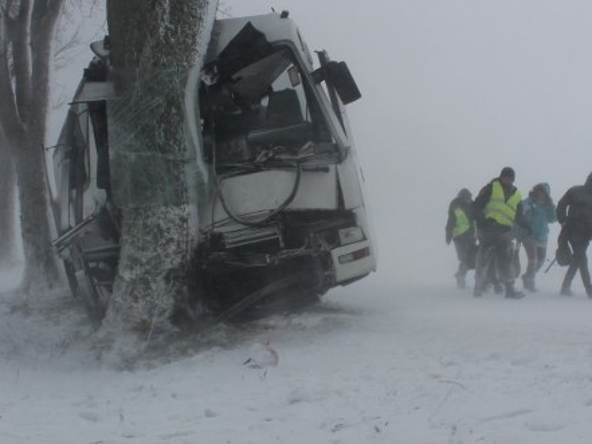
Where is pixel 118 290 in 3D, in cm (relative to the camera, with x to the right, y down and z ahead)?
(-151, 58, 754)

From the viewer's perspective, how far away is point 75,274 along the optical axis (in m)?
11.0

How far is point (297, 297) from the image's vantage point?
8264mm

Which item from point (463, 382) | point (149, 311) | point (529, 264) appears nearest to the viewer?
point (463, 382)

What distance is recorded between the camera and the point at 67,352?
7.77m

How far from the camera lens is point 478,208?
478 inches

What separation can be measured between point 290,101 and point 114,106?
166cm

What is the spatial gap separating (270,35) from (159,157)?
6.13 ft

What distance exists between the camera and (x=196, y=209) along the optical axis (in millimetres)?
7671

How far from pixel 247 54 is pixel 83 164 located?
232cm

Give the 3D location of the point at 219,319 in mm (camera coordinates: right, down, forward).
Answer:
(-684, 878, 7891)

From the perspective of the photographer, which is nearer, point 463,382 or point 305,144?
point 463,382

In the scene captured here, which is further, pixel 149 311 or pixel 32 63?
pixel 32 63

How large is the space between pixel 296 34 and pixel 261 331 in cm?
297

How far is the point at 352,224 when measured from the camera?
7.96 m

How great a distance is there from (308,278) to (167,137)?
1.77m

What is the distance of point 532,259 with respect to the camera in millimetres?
13156

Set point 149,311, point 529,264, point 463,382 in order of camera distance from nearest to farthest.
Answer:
point 463,382 < point 149,311 < point 529,264

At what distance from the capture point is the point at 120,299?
7.51 meters

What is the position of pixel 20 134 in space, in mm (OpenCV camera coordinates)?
(-4642, -1474, 14997)

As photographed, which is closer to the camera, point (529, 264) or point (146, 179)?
point (146, 179)

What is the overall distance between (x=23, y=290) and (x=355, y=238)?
8.52 metres

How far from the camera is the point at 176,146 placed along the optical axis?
7535 millimetres
